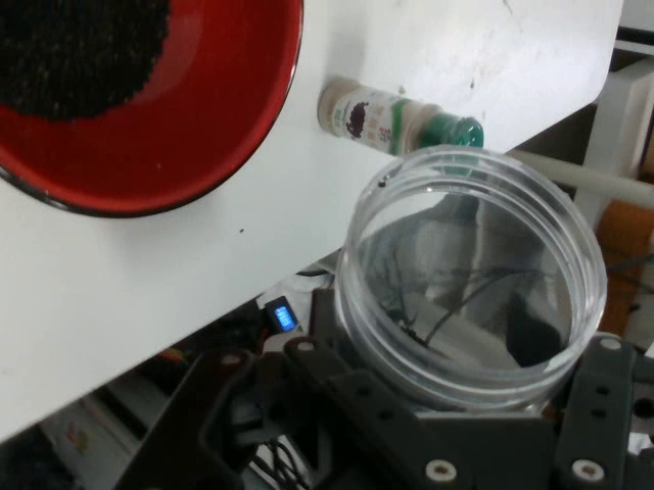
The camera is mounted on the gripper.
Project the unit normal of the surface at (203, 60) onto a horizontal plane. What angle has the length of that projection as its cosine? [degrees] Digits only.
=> 25
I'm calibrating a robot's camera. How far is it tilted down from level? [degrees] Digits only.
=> 37
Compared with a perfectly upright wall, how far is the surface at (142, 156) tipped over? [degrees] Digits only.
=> 22
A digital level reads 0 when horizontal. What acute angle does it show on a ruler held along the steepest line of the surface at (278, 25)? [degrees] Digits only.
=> 66
